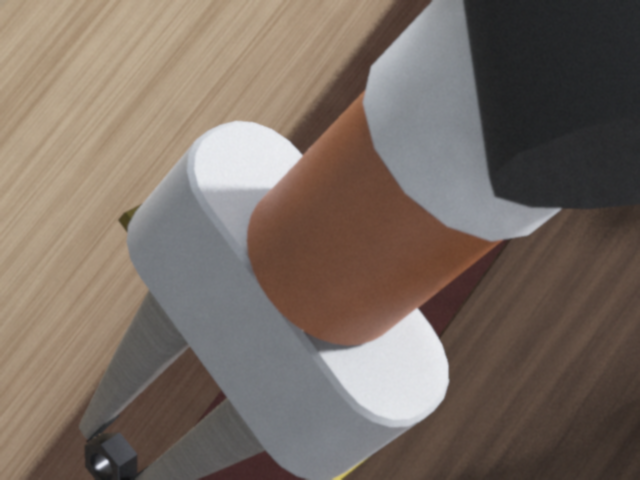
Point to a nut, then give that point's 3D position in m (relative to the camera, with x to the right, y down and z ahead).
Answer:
[110, 458], at (-0.081, 0.084, 0.539)

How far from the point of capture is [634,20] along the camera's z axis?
11.25 inches

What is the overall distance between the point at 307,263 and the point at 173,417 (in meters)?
1.254

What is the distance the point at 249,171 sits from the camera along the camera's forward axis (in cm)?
43.6

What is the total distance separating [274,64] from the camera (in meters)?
0.977

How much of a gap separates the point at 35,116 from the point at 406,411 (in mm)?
290

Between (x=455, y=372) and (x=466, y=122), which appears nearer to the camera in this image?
(x=466, y=122)

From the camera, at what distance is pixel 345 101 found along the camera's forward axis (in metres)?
1.312

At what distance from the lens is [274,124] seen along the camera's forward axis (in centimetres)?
110.1

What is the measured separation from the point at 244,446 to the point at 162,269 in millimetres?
71

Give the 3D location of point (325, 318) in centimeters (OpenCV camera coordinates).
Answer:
(0.2, 2.3, 40.5)

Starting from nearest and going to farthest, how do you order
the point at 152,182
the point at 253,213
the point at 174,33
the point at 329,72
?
1. the point at 253,213
2. the point at 174,33
3. the point at 152,182
4. the point at 329,72

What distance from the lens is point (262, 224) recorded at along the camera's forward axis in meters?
0.410

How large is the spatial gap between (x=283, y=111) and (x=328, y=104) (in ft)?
0.500

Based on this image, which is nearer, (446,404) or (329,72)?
(446,404)

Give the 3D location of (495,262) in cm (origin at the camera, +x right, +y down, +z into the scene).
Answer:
(11.9, 1.5, 95.0)

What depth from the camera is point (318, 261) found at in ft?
1.284

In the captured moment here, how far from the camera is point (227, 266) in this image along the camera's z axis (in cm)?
42.3
